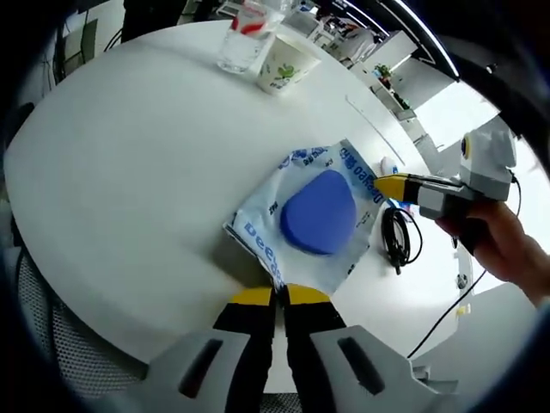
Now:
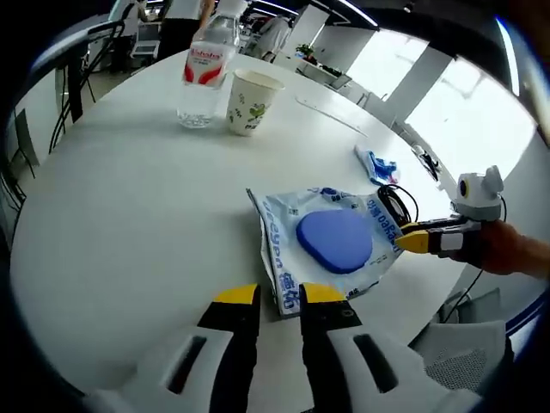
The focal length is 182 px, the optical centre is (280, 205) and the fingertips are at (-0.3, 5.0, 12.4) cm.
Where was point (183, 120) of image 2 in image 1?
[221, 62]
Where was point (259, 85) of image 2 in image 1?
[292, 48]
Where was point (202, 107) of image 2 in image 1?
[239, 56]
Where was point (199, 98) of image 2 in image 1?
[238, 46]
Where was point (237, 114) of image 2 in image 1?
[267, 69]
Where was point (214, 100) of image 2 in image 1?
[252, 53]
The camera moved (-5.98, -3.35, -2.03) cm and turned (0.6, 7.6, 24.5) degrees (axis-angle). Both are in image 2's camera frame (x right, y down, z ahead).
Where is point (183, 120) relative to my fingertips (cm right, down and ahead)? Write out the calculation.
Same point in image 1: (221, 62)
Lens distortion: too large to triangulate
Depth ≈ 19.2 cm
Right of the camera ≈ -12.6 cm
Down from the camera ≈ -10.9 cm
Offset = (right, down, depth) - fingertips = (-12.6, -10.9, 19.2) - (-0.3, 5.0, 12.4) = (-12.3, -15.9, 6.8) cm
If I closed now, would that point be between the fingertips? no
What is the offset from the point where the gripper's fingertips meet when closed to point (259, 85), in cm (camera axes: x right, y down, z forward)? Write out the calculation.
Same point in image 1: (292, 48)
Lens distortion: too large to triangulate
Depth ≈ 17.1 cm
Right of the camera ≈ -2.4 cm
Down from the camera ≈ -13.4 cm
Offset = (right, down, depth) - fingertips = (-2.4, -13.4, 17.1) - (-0.3, 5.0, 12.4) = (-2.1, -18.4, 4.7) cm
If I closed now, would that point be between the fingertips? no
